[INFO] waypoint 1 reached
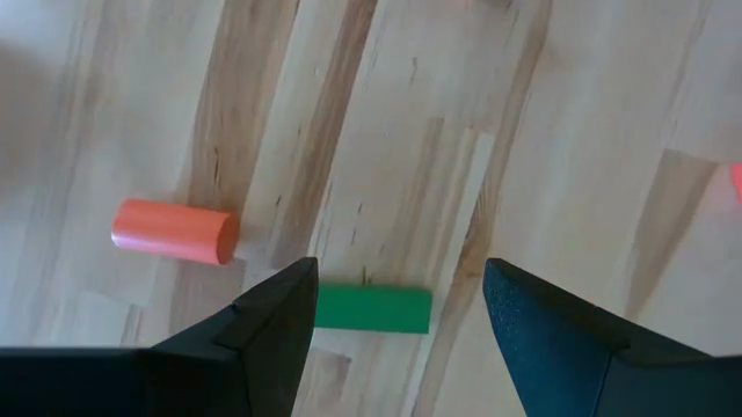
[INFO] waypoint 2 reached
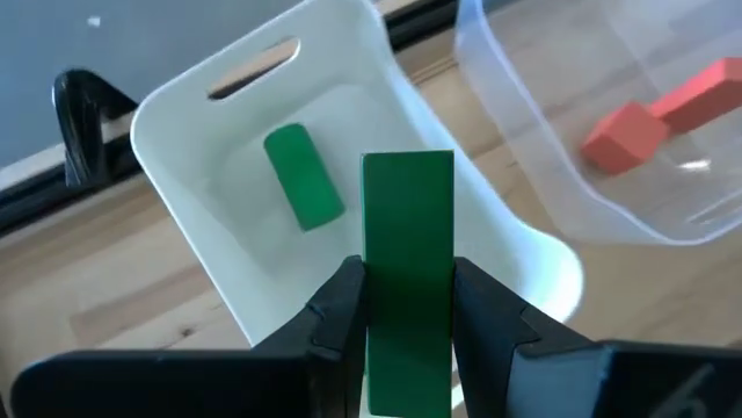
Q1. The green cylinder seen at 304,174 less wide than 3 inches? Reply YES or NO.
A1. YES.

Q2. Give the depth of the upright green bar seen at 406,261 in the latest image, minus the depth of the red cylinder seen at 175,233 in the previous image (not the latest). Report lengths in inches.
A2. -4.4

